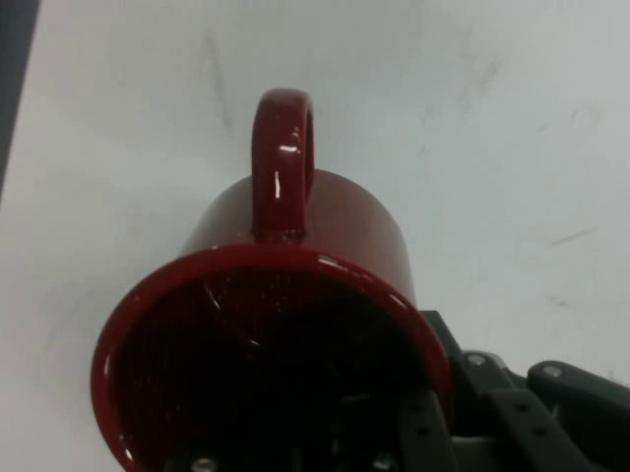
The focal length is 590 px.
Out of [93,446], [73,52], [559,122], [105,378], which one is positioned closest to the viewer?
[105,378]

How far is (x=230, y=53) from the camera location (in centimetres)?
33.4

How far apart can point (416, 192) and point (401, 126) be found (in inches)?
1.47

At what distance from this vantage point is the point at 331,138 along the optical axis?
334mm

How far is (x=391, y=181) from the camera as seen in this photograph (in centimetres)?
33.2

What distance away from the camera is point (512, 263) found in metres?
0.328

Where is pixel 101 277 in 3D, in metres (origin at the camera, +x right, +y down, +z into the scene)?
(-0.132, 0.026, 0.370)

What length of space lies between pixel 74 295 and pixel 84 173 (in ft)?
0.254

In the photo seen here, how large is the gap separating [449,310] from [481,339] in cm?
2.4

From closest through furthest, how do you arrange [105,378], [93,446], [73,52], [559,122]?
[105,378] < [559,122] < [73,52] < [93,446]

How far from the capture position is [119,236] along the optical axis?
364 millimetres

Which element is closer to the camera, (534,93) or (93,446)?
(534,93)

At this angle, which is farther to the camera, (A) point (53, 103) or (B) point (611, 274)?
(A) point (53, 103)

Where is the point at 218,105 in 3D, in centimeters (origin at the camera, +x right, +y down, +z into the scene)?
(-5.6, -7.4, 34.0)

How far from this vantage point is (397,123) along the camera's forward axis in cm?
32.7

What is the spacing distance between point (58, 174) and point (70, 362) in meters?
0.120

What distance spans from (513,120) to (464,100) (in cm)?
2.8

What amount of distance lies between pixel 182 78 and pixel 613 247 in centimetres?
25.3

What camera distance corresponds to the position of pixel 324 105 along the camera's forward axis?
331mm

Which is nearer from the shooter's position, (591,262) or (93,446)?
(591,262)

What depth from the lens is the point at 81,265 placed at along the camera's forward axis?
37.1cm

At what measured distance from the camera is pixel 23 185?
36.8 cm

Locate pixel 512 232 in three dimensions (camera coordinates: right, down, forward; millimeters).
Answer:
(107, -2, 325)
